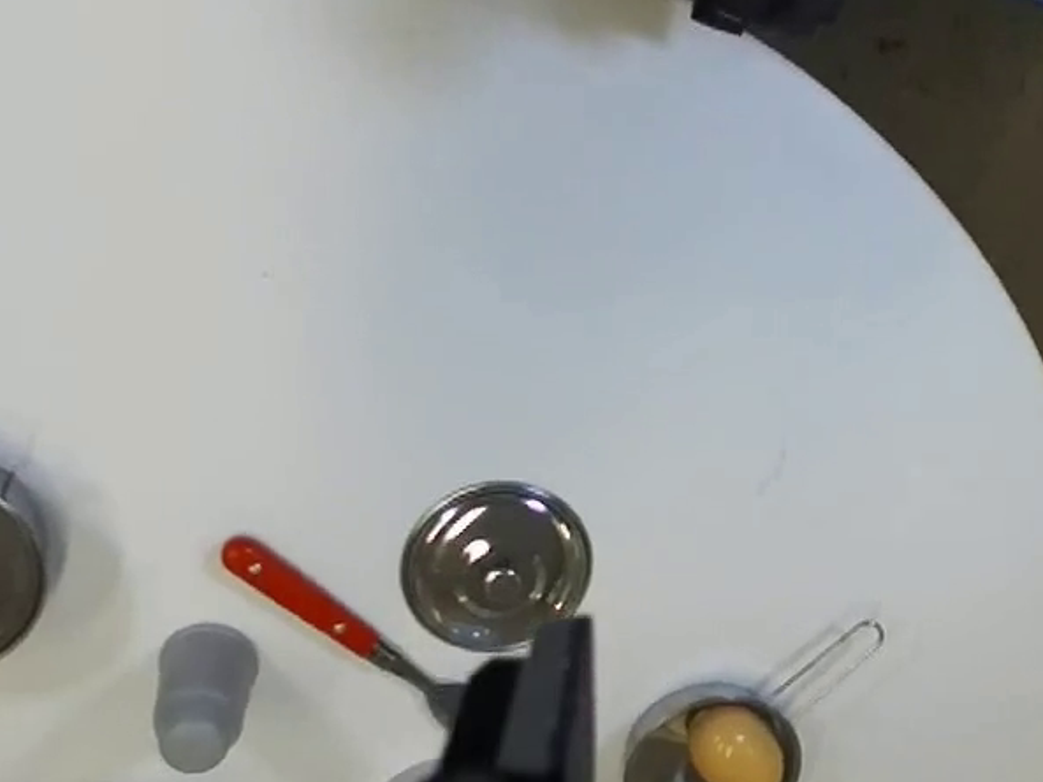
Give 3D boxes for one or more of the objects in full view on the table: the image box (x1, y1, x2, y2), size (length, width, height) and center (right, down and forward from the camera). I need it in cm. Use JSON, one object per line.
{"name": "gray plastic cup", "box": [153, 622, 259, 773], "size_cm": [4.0, 3.5, 6.5], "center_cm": [-14.5, 14.2, 61.0]}

